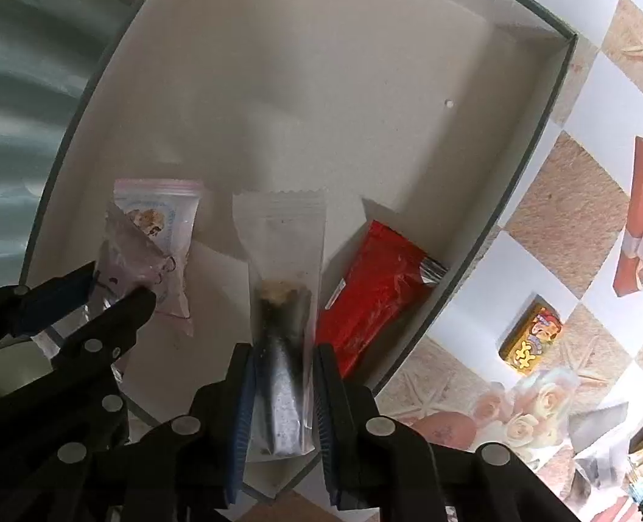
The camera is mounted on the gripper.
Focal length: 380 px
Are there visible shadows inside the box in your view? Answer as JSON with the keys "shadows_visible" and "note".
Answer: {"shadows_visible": true, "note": "Soft shadows fall across the inside of the box."}
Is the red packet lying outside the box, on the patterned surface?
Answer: No, it's inside the box.
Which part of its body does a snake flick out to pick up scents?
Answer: Its forked tongue.
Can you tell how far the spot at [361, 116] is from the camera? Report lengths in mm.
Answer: The depth is 163 mm.
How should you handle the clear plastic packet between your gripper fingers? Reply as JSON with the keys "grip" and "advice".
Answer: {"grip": "gentle", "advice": "Close evenly on both sides of the packet and lift slowly so the thin plastic doesn't tear or slip."}
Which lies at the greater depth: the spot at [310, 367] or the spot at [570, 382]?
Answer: The spot at [570, 382] is further.
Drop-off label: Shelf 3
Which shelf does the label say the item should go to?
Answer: The label says it should go to shelf 3.
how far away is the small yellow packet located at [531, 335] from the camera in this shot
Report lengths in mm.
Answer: Depth: 165 mm.
